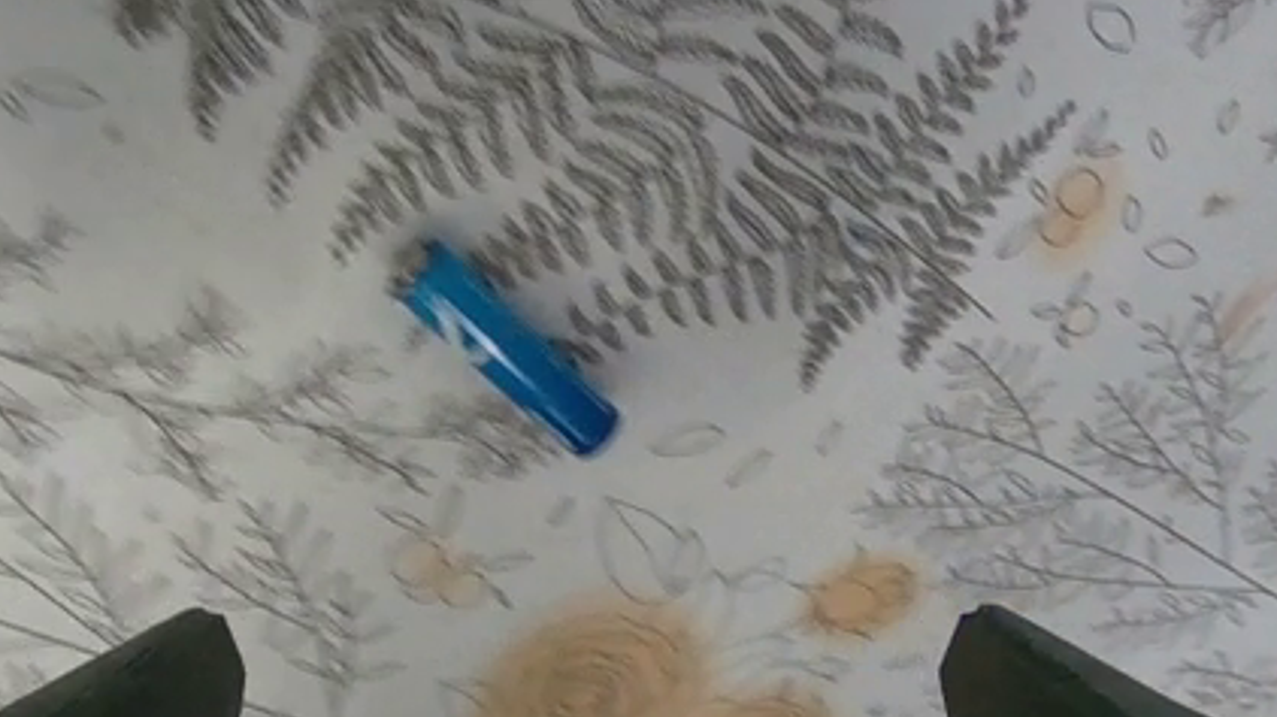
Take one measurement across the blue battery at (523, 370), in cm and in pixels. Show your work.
Physical span ≈ 4.1 cm
Endpoints: (406, 253), (598, 445)
Span in the image = √((598 − 406)² + (445 − 253)²) = 272 px
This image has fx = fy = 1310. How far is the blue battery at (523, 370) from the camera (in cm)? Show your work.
Depth = focal length × physical span / span in the image = 1310 × 4.1 / 272 = 19.7 cm
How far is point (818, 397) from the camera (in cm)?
22.4
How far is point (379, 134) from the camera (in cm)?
18.1
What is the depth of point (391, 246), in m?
0.19
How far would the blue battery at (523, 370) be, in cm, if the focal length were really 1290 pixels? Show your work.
Depth = focal length × physical span / span in the image = 1290 × 4.1 / 272 = 19.4 cm
